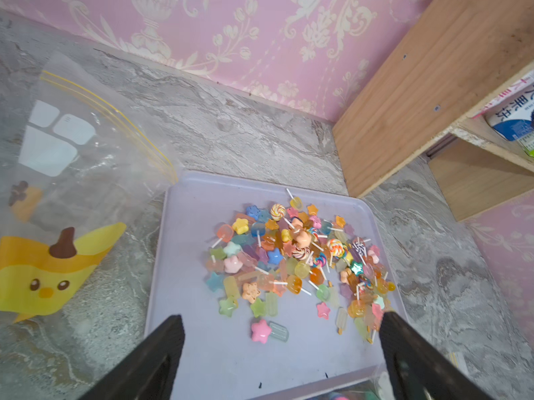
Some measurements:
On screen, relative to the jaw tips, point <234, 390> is lower.
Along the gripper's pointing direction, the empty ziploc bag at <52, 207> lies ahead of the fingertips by 9.7cm.
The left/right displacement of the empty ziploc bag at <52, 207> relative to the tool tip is 18.7cm left.
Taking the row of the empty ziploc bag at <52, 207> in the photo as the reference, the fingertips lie below it.
